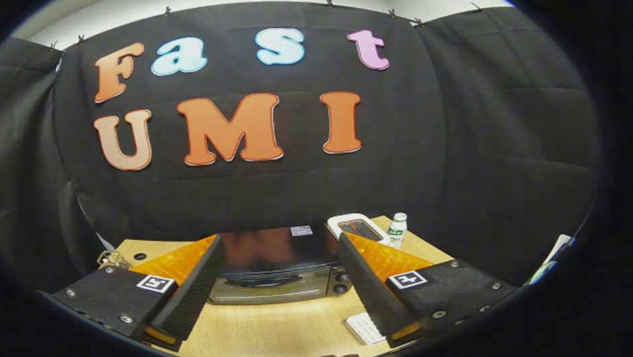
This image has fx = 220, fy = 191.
Operator: Which is nearest the camera out of the small white bottle at (x=397, y=229) and the toaster oven at (x=274, y=268)? Format: JSON
Robot: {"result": "toaster oven"}
Operator: How far off is the surface at (x=266, y=5) from whoever took this picture (centimetres)? Format: JSON
Robot: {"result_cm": 61.7}
Operator: Where along the depth axis is the surface at (x=97, y=193), counting from the camera (centimetres)? Format: JSON
Robot: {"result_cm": 62.0}
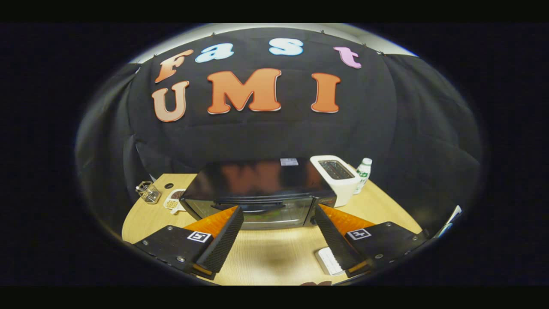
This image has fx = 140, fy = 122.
Operator: Which is nearest the camera out of the white two-slot pop-up toaster at (x=339, y=178) and the round pale wooden table at (x=274, y=253)? Format: JSON
Robot: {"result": "round pale wooden table"}
Operator: How far off is the small pale sticker at (x=289, y=162) from whoever took this picture (centimetres)? Format: JSON
Robot: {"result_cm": 46.3}
Operator: Where along the depth axis is the surface at (x=191, y=203), counting from the camera (centimetres)? Format: JSON
Robot: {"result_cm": 26.8}
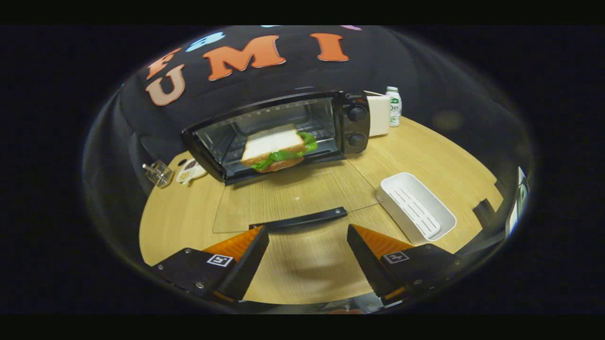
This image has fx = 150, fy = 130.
Operator: Which is nearest the camera out of the surface at (x=291, y=87) and the table at (x=189, y=222)? Format: JSON
Robot: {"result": "table at (x=189, y=222)"}
Operator: How far off is the surface at (x=307, y=162) from whoever took this picture (centimetres)? Format: JSON
Robot: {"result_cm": 33.0}
Operator: Where along the depth axis is the surface at (x=247, y=176), counting from the camera (centimetres)? Format: JSON
Robot: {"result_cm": 32.4}
